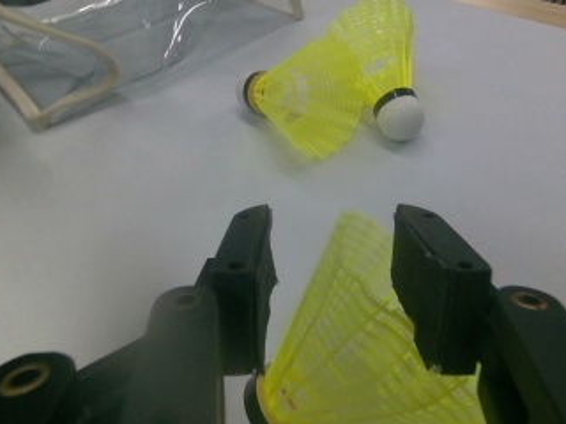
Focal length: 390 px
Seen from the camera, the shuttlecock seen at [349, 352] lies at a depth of 14 centimeters.
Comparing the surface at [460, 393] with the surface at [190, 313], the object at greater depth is the surface at [460, 393].
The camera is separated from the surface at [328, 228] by 19 centimeters.
